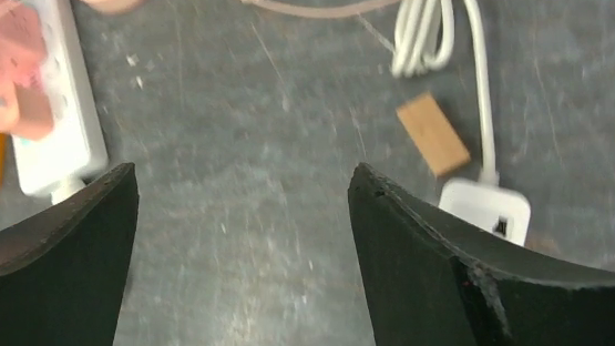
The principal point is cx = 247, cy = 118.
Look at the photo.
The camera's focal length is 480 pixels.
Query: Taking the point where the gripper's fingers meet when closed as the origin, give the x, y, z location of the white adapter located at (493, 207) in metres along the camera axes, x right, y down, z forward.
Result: 0.145, 0.036, 0.129
